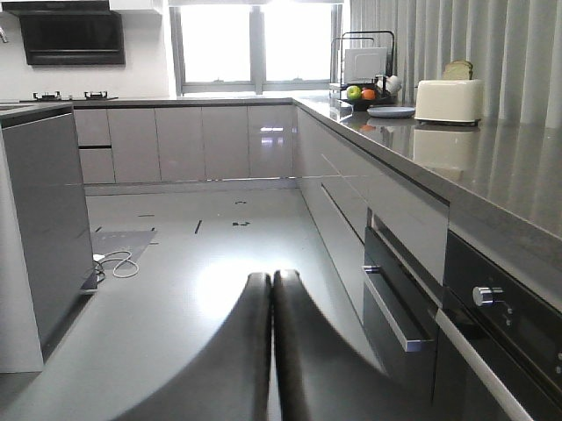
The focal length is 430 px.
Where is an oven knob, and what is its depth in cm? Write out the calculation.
Pixel: (485, 296)
Edge pixels: (472, 296), (496, 296)
Span in pixels = 496 − 472 = 24 px
Actual span ≈ 4.1 cm
Distance = focal length × actual span ÷ span in pixels = 430 × 4.1 ÷ 24 = 73.5 cm
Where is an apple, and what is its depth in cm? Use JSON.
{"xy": [354, 91], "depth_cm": 221.7}
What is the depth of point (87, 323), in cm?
184.2
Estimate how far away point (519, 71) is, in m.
1.619
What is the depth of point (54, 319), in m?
1.694
